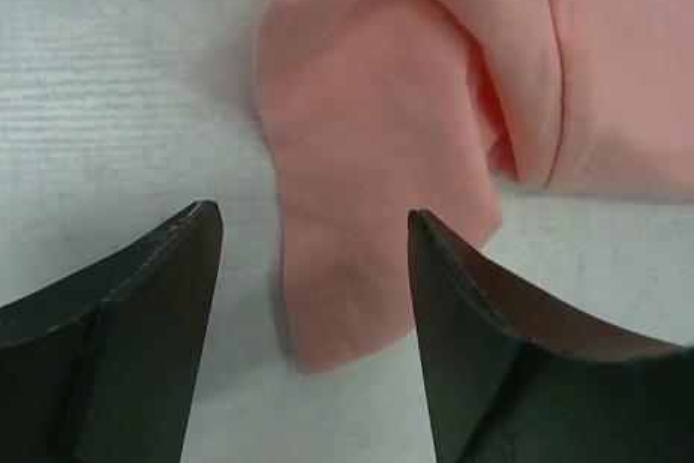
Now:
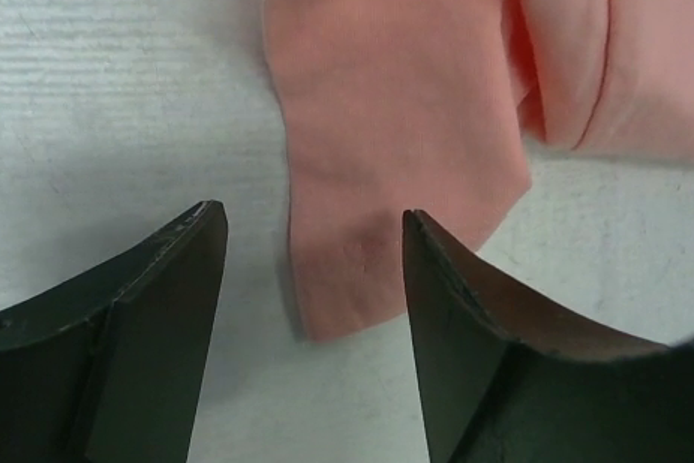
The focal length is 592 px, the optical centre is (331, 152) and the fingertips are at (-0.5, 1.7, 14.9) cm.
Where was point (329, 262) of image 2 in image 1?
[319, 297]
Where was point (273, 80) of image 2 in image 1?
[265, 131]
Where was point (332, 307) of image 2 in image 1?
[323, 340]
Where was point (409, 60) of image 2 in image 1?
[388, 111]
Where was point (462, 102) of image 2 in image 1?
[437, 148]
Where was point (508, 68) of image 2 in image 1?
[476, 116]
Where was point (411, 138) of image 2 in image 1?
[391, 182]
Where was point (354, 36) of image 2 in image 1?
[336, 91]
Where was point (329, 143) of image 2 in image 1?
[316, 187]
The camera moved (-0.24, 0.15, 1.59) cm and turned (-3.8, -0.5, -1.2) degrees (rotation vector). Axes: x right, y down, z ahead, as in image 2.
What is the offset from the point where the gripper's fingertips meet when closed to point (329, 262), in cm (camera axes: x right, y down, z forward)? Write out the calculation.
Match in image 1: (319, 297)
Lens distortion: small
Corrected for the turn = (319, 297) rotated by (3.8, 0.5, 1.2) degrees = (322, 256)
Parallax in x = 322 - 329 = -7 px, too small to triangulate
Depth by eye ≈ 17.3 cm
Right of the camera = (x - centre x) * depth / focal length = (329 - 331) * 17.3 / 592 = -0.1 cm
Down from the camera = (y - centre y) * depth / focal length = (262 - 152) * 17.3 / 592 = 3.2 cm
From the fingertips = (right, down, depth) - fingertips = (-0.1, 3.2, 17.3) - (-0.5, 1.7, 14.9) = (0.4, 1.5, 2.4) cm
Between the fingers? no
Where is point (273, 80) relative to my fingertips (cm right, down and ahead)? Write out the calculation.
Match in image 1: (265, 131)
Lens distortion: small, but the shift is too small to rely on once the turn is undone
Depth by eye ≈ 16.9 cm
Right of the camera = (x - centre x) * depth / focal length = (273 - 331) * 16.9 / 592 = -1.7 cm
Down from the camera = (y - centre y) * depth / focal length = (80 - 152) * 16.9 / 592 = -2.1 cm
From the fingertips = (right, down, depth) - fingertips = (-1.7, -2.1, 16.9) - (-0.5, 1.7, 14.9) = (-1.2, -3.8, 2.0) cm
Between the fingers? no
